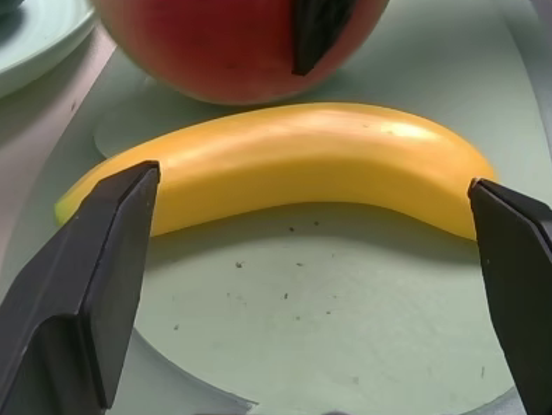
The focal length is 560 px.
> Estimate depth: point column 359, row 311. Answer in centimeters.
18.3
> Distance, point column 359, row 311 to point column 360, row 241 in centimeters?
2.7
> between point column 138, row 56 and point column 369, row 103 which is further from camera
point column 369, row 103
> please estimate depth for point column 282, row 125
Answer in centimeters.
19.2
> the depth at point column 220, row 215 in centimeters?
19.3
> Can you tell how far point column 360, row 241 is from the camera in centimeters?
19.9
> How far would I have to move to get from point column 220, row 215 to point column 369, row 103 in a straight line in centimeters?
9.7
